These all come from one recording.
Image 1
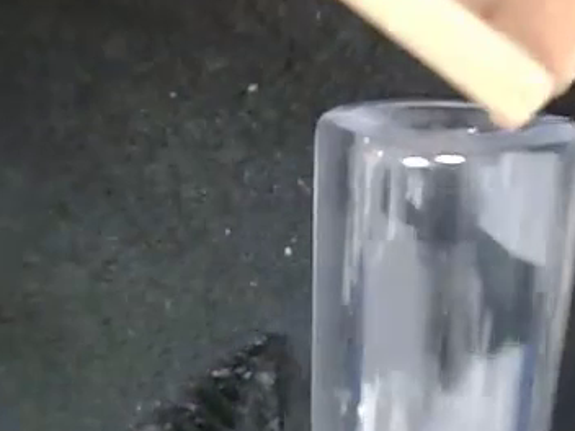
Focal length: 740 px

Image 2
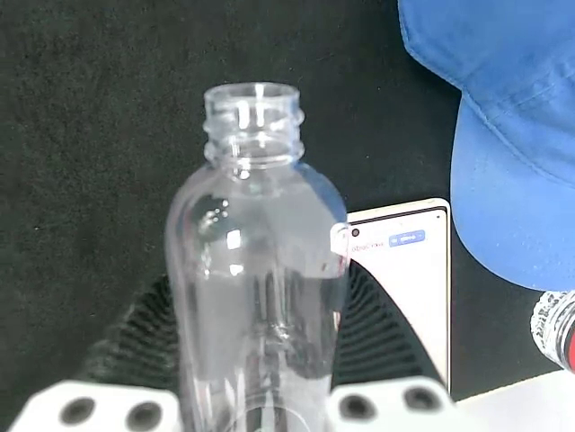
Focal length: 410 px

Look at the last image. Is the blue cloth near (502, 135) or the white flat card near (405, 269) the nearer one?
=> blue cloth
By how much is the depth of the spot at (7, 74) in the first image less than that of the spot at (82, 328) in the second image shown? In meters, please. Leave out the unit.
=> 0.079
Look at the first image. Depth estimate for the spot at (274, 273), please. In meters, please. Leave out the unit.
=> 0.146
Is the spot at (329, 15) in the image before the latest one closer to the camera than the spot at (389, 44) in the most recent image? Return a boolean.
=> true
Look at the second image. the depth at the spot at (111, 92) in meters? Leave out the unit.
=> 0.193
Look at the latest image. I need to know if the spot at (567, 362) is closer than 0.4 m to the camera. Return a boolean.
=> true
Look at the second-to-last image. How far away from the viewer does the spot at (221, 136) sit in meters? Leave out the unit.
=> 0.137
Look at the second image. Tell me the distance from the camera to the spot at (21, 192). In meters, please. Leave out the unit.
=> 0.195
